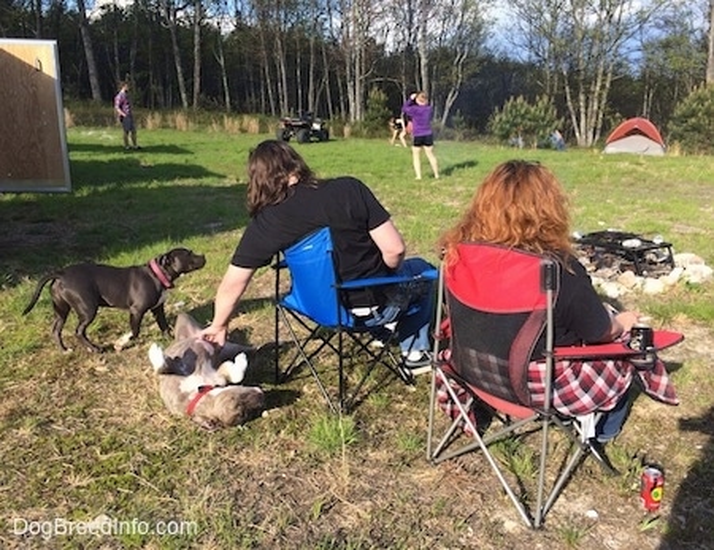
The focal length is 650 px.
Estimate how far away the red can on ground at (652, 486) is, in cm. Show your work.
Edges: (653, 465), (651, 512)
Actual span ~ 17.2 cm
Apparent span = sqrt((653 - 651)**2 + (512 - 465)**2) = 47 px
Distance from the camera = focal length * actual span / apparent span = 650 * 17.2 / 47 = 237.9 cm
